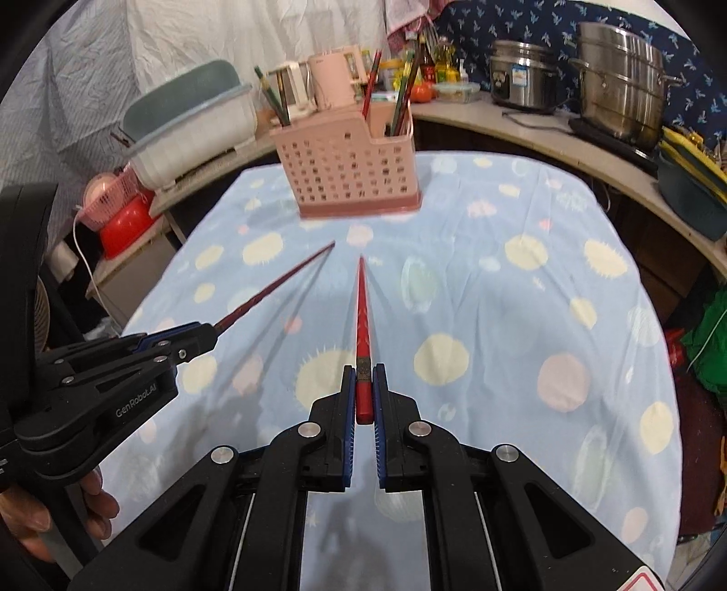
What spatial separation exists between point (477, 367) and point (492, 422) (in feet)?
0.15

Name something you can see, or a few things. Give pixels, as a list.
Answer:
- brighter red chopstick [362,314]

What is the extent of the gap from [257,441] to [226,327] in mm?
96

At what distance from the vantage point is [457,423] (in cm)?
18.2

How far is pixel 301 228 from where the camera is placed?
0.39m

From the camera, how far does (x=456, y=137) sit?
745mm

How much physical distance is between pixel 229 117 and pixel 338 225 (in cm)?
55.7

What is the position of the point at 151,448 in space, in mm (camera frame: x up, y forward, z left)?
(-144, 195, 215)

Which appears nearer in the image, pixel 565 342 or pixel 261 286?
pixel 565 342

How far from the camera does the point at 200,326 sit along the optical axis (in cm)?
15.9

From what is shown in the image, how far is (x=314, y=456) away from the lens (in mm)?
71

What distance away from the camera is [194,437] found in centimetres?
20.3

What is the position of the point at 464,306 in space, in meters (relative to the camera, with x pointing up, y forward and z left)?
(0.000, 0.247, -0.091)

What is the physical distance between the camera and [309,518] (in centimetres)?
15.3

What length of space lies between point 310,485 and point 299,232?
361 mm

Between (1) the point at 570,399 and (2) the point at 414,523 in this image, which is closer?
(2) the point at 414,523

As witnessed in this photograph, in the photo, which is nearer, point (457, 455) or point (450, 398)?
point (457, 455)

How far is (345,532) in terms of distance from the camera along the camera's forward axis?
14.4cm
